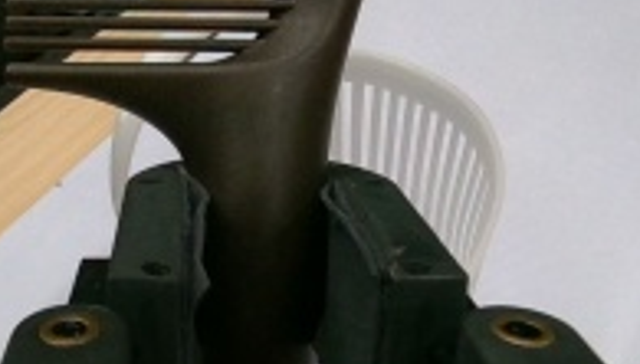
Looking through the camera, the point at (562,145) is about 14.3 inches away.
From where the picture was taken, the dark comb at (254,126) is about 3.7 inches away.
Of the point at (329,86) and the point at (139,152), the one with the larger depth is the point at (139,152).
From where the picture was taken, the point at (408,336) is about 3.2 inches away.
